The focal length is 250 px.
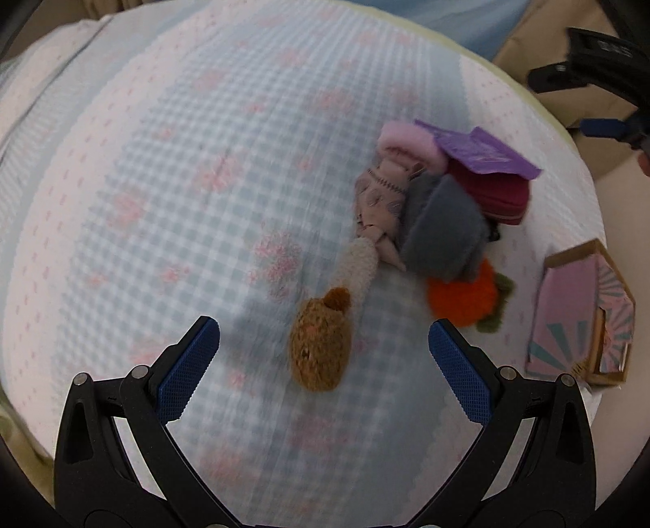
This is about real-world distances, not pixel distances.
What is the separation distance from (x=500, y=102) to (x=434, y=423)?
0.53 metres

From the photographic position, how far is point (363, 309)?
18.8cm

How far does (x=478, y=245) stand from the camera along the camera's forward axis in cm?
16.6

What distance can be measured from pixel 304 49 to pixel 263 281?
0.33 metres

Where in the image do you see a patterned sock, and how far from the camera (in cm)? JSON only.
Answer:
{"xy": [377, 199], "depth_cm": 19.4}

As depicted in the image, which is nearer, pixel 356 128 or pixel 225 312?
pixel 225 312

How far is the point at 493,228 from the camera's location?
22.1cm

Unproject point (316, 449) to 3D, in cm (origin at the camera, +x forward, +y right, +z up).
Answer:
(15.0, -0.6, -15.0)

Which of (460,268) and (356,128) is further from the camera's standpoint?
(356,128)

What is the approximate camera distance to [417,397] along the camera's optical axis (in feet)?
0.57

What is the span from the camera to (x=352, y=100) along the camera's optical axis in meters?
0.25

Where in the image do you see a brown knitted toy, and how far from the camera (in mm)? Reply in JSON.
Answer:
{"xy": [321, 349], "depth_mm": 141}

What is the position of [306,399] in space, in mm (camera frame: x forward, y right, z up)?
(162, -13, -106)

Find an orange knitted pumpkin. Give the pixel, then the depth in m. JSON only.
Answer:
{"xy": [462, 296], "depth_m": 0.183}

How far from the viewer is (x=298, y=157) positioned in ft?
0.71

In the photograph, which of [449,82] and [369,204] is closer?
[369,204]

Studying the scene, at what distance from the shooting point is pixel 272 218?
197 millimetres

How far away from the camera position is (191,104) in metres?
0.22

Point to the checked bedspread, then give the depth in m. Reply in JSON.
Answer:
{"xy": [183, 182], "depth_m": 0.192}

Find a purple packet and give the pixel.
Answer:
[483,152]

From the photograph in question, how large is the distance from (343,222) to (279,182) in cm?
6.5

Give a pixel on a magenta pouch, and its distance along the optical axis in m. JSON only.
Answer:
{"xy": [493, 188], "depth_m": 0.185}

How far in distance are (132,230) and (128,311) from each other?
71 mm
